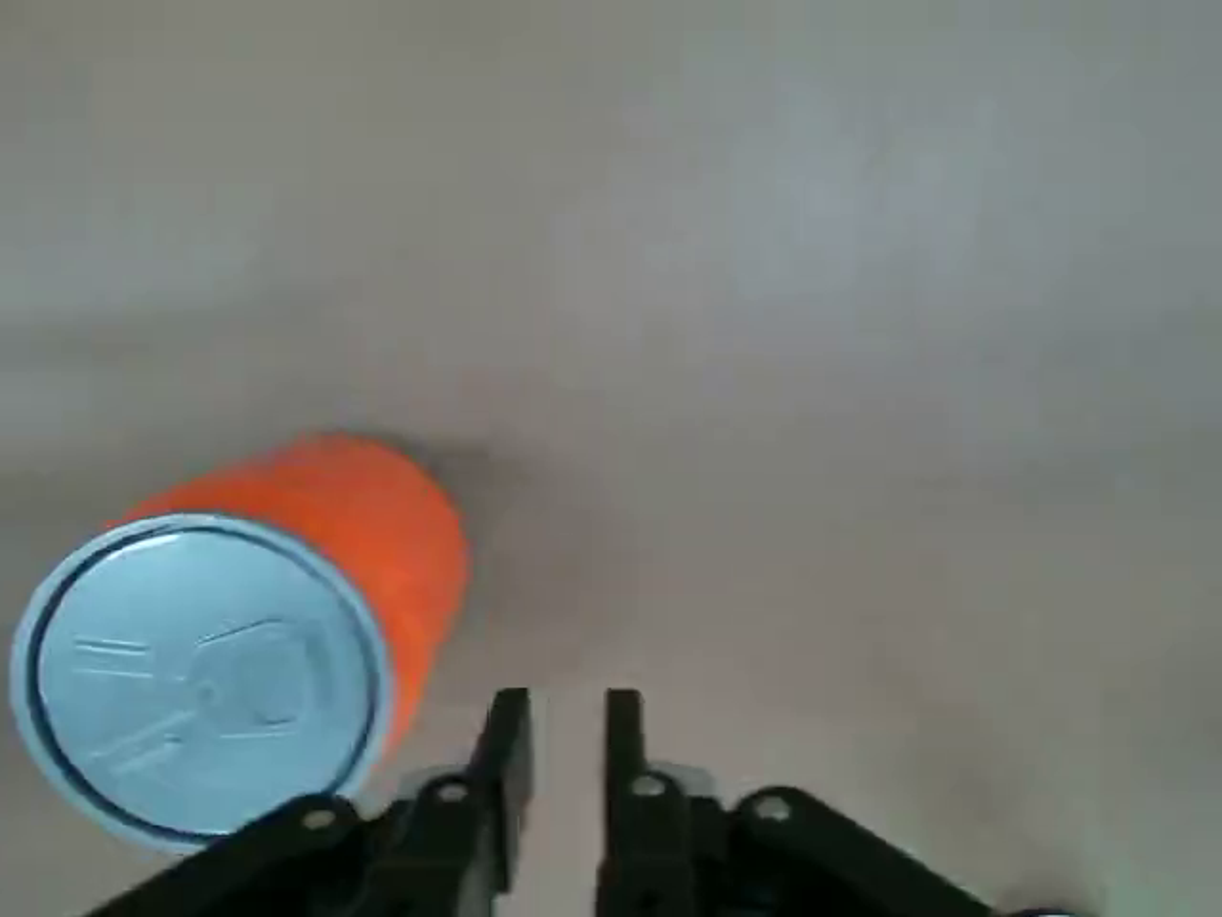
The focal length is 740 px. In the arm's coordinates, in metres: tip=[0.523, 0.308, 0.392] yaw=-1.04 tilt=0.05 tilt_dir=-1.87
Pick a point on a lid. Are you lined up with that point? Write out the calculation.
Lid: at (201, 673)
Spot straight below the gripper: (583, 455)
Offset right in the picture ~ -0.175 m
Offset up in the picture ~ -0.069 m
Picture right, in the arm's axes = (cos(yaw), sin(yaw)) = (cos(-1.04), sin(-1.04)) = (0.506, -0.862)
Picture up, in the arm's axes = (-sin(yaw), cos(yaw)) = (0.862, 0.506)
Move = offset right * picture right + offset up * picture up = -0.175 * (0.506, -0.862) + (-0.069) * (0.862, 0.506) = (-0.148, 0.116) m
Target = tip + move = (0.523, 0.308) + (-0.148, 0.116) = (0.375, 0.424) m
Length of the move = sqrt((-0.148)**2 + 0.116**2) = 0.188 m
Lined up (within 0.02 m)? 0.188 >= 0.02, so no
